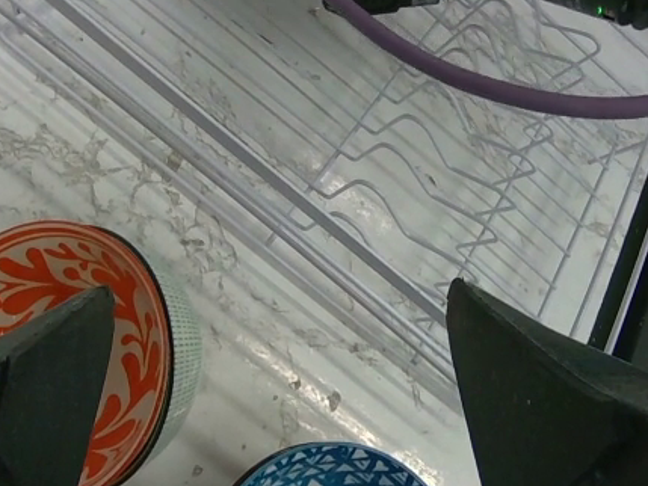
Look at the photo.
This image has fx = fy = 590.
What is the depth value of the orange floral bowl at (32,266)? 26.7 cm
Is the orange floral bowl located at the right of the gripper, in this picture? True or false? false
